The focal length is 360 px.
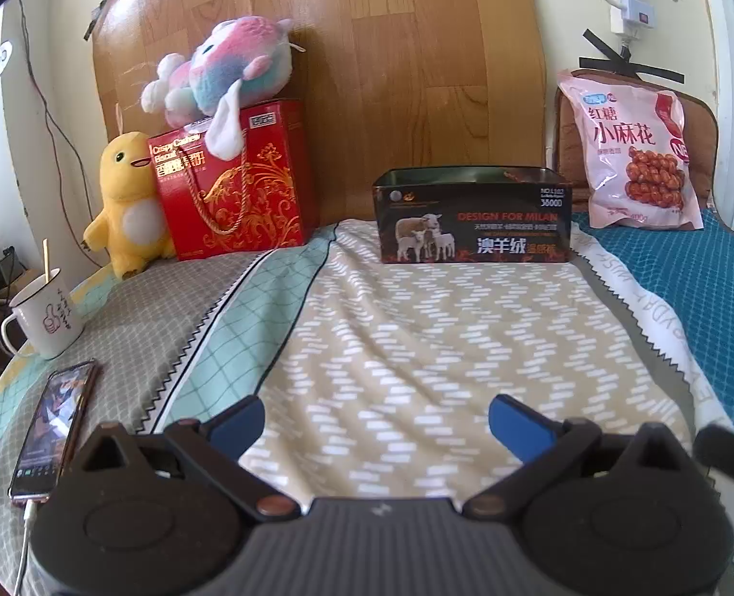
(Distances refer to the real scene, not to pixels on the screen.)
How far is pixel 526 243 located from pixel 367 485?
0.28 meters

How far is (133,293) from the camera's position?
1.350ft

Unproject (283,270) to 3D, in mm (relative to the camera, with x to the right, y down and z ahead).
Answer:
(-94, -32, 396)

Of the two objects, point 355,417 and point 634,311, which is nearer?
point 355,417

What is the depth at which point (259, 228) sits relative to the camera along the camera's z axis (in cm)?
46.8

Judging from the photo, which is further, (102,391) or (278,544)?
(102,391)

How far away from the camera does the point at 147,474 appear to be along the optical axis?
2.42 inches

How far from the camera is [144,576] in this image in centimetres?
3.4

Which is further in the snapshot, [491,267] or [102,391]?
[491,267]

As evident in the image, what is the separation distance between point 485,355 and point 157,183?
1.602 feet

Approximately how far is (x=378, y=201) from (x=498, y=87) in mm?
278

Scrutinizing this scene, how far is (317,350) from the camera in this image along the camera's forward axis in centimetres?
26.6

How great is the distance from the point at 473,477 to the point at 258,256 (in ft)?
1.20

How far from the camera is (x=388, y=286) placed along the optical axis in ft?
1.10

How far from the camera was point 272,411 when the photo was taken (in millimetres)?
207

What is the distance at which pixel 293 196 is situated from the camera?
1.460 ft

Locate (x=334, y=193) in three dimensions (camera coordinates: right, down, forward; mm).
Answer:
(-51, -163, 541)

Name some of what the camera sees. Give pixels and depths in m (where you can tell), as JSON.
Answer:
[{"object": "dark tin box", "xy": [474, 220], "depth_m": 0.338}, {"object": "pastel plush toy", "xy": [219, 73], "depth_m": 0.331}, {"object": "big pink snack bag", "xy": [637, 153], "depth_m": 0.351}, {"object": "phone", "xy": [55, 427]}, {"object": "white mug", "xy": [45, 316]}, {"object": "yellow duck toy", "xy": [125, 201], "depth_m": 0.428}]
